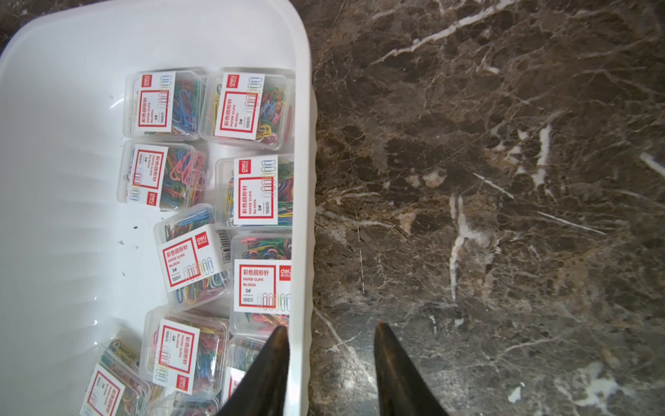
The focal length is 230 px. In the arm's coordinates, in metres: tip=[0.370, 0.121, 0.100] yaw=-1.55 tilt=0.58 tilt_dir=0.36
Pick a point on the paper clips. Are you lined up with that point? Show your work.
Paper clips: pixel (256, 191)
Spot straight below the gripper: (357, 286)
Offset right in the image ≈ -0.070 m
Offset up in the image ≈ 0.066 m
Image right, in the arm's axes = (cos(yaw), sin(yaw)) = (cos(-1.55), sin(-1.55)) = (0.021, -1.000)
Image up, in the arm's axes = (-sin(yaw), cos(yaw)) = (1.000, 0.021)
Move = offset right · image right + offset up · image up = -0.070 · (0.021, -1.000) + 0.066 · (1.000, 0.021) = (0.065, 0.071) m
New position = tip + move = (0.370, 0.121) + (0.065, 0.071) = (0.435, 0.192) m
Distance to move = √(0.065² + 0.071²) = 0.096 m
Lined up (within 0.02 m)? 0.096 ≥ 0.02, so no
